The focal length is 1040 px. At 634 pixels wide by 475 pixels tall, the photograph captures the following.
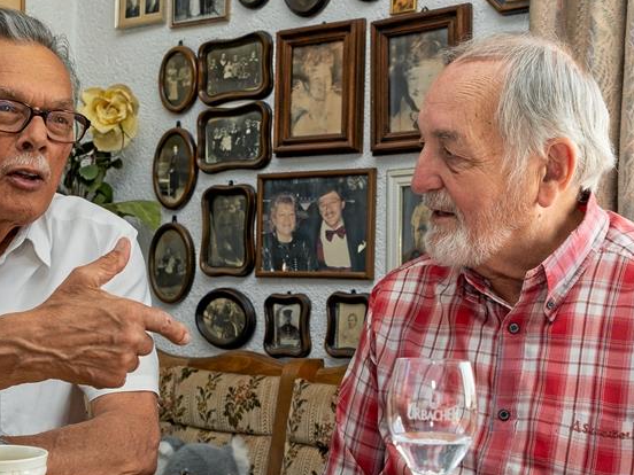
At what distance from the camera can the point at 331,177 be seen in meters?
3.28

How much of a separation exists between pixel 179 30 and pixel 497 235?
212cm

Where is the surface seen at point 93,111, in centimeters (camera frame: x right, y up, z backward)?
(-77, 43, -356)

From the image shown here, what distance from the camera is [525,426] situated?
1.75 metres

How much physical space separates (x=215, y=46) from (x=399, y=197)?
898 mm

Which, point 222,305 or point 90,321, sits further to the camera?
point 222,305

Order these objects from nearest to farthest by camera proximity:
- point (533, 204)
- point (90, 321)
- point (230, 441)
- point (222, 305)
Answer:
point (90, 321)
point (533, 204)
point (230, 441)
point (222, 305)

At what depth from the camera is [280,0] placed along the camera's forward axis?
344cm

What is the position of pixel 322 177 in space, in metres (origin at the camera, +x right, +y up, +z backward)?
(0.01, 0.19, -3.30)

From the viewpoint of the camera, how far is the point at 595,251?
185 cm

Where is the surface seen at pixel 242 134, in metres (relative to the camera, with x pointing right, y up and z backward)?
(-0.25, 0.34, -3.48)

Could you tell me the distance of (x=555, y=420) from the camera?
1731 millimetres

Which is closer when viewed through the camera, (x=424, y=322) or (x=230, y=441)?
(x=424, y=322)

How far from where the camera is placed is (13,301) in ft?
6.58

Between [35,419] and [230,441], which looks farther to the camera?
[230,441]

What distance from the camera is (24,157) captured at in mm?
1948

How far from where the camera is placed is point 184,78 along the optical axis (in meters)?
3.64

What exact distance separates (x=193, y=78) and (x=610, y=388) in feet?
7.34

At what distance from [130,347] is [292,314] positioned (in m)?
1.78

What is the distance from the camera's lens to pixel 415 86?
3118 mm

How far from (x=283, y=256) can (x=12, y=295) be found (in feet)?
4.74

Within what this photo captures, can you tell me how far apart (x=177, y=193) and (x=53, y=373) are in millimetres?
2115

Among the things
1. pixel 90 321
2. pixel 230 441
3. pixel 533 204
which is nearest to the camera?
pixel 90 321
